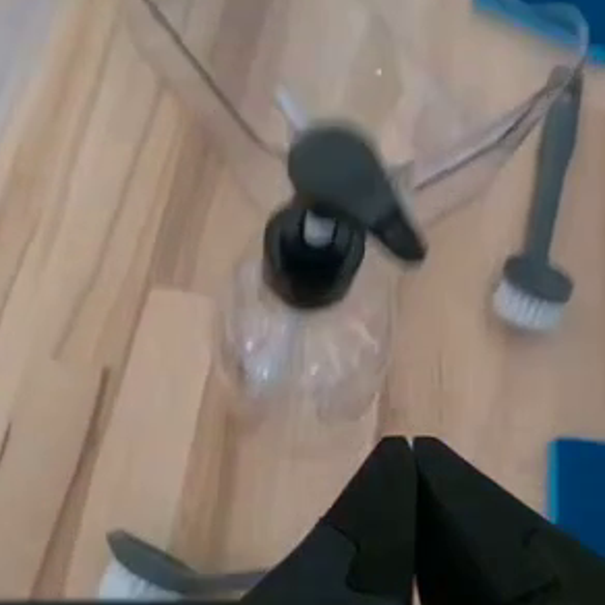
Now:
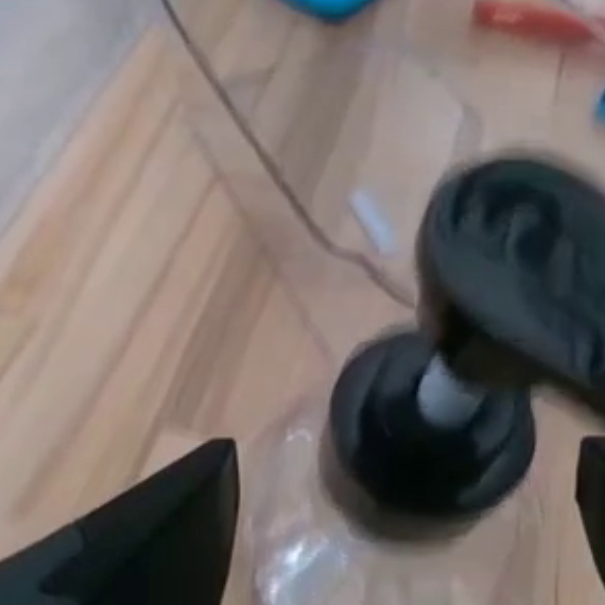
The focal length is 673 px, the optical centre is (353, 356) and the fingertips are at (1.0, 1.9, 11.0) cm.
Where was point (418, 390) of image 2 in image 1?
[303, 227]
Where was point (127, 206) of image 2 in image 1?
[94, 113]
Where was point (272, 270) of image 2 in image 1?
[218, 157]
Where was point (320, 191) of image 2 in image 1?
[246, 91]
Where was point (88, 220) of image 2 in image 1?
[64, 127]
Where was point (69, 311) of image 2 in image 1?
[64, 202]
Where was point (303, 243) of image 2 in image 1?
[237, 136]
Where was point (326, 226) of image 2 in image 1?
[253, 121]
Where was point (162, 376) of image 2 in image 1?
[145, 246]
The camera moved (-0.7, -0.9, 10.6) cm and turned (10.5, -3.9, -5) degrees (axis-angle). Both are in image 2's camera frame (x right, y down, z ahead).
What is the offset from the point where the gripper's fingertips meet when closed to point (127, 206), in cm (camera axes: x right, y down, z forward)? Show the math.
In image 1: (94, 113)
Lens distortion: small
With the camera's turn undone = (94, 113) rotated by (-10.5, 3.9, 5) degrees = (172, 231)
Shift in x = 172 - 127 = 45 px
Pixels from centre = 172 - 353 = -181 px
Depth = (focal length × move right - pixels from centre × move ahead) / shift = (673 × (-0.7) - (-181) × 10.6) / 45 = (-471.1 - (-1918.6)) / 45 = 1447.5 / 45 = 32.2 cm
Right of the camera ≈ -10.9 cm
Down from the camera ≈ -7.3 cm
Offset = (right, down, depth) - fingertips = (-10.9, -7.3, 32.2) - (1.0, 1.9, 11.0) = (-11.9, -9.2, 21.2) cm
Is that point where the fingertips would close? no
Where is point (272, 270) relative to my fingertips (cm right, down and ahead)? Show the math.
In image 1: (218, 157)
Lens distortion: small
With the camera's turn undone = (218, 157) rotated by (-10.5, 3.9, 5) degrees = (281, 278)
Shift in x = 281 - 272 = 9 px, too small to triangulate
Estimated depth ≈ 31.5 cm
Right of the camera = (x - centre x) × depth / focal length = (272 - 353) × 31.5 / 673 = -3.8 cm
Down from the camera = (y - centre y) × depth / focal length = (270 - 356) × 31.5 / 673 = -4.0 cm
Offset = (right, down, depth) - fingertips = (-3.8, -4.0, 31.5) - (1.0, 1.9, 11.0) = (-4.8, -5.9, 20.5) cm
Is that point where the fingertips would close? no
